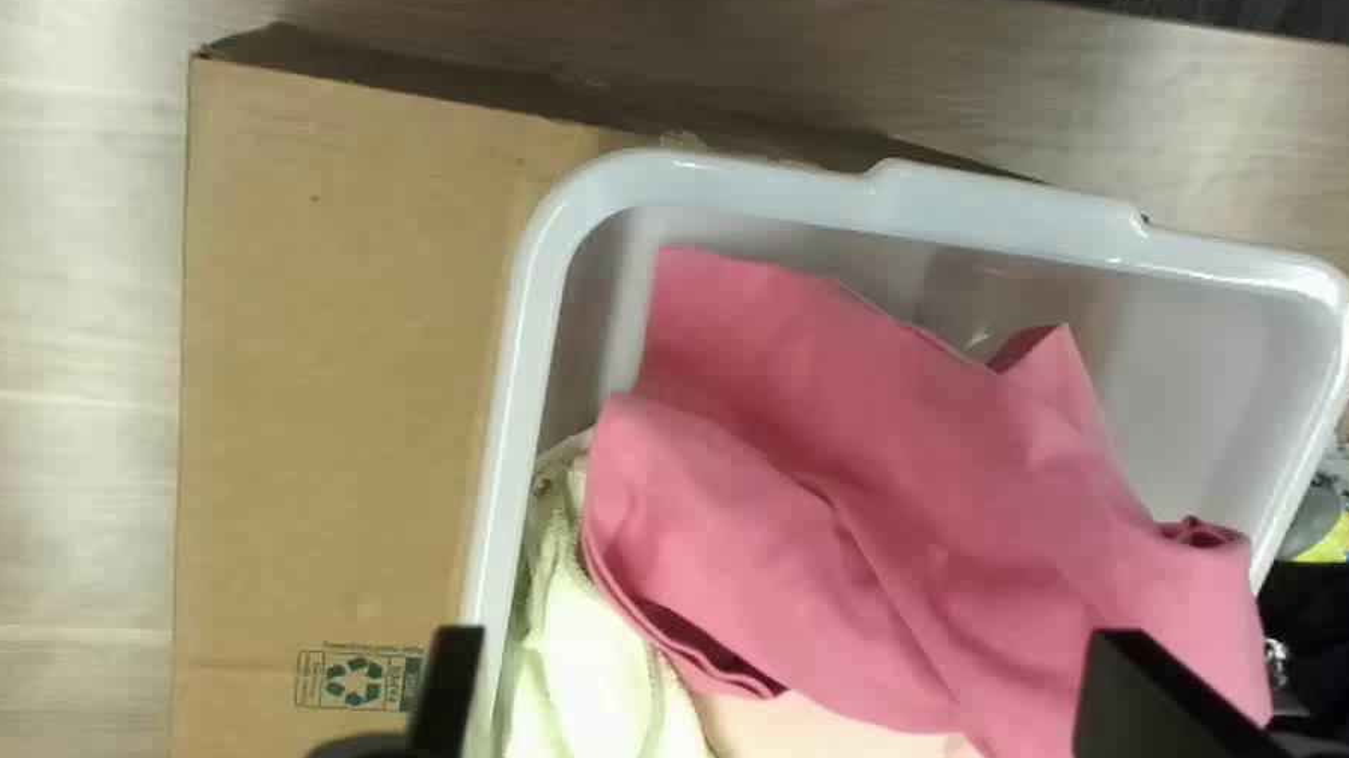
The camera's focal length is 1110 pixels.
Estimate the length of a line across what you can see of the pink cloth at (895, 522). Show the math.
Actual size ≈ 18.3 cm
Endpoints: (591, 458), (1252, 598)
Apparent size = √((1252 - 591)² + (598 - 458)²) = 676 px
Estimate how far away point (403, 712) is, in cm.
47.1
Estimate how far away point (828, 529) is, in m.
0.35
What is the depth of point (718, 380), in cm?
39.3
